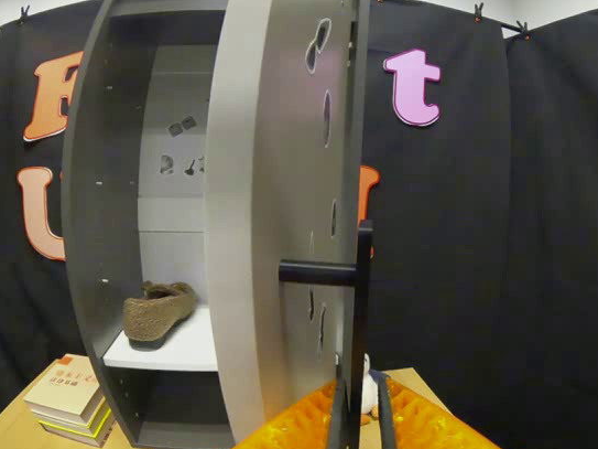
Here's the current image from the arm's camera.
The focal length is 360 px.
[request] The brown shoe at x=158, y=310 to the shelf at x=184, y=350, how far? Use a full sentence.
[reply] The shelf at x=184, y=350 lies at a distance from the brown shoe at x=158, y=310 of about 74 millimeters.
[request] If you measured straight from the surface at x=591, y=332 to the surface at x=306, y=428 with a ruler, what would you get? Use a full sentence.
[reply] The segment joining the surface at x=591, y=332 and the surface at x=306, y=428 has a length of 990 millimeters.
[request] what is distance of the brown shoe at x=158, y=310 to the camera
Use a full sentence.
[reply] The brown shoe at x=158, y=310 sits 483 millimeters from the camera.
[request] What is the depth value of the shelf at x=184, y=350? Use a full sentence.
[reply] The scene depth at the shelf at x=184, y=350 is 473 millimeters.
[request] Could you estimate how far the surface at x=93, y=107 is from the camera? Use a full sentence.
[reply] The photo places the surface at x=93, y=107 at a depth of 398 millimeters.
